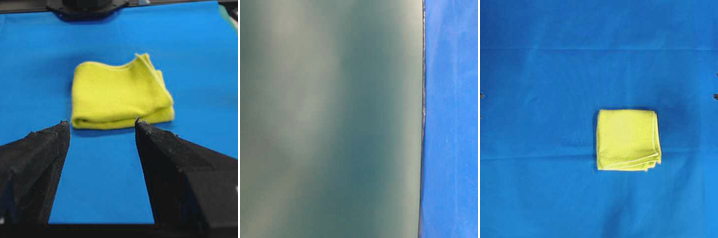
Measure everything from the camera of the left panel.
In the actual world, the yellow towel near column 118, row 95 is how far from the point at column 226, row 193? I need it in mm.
~401 millimetres
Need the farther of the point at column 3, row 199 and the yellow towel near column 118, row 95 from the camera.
the yellow towel near column 118, row 95
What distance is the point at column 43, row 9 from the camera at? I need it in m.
~0.811 metres
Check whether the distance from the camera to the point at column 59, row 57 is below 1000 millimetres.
yep
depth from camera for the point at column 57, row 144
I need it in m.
~0.140 metres
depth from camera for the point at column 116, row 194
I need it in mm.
~375 millimetres
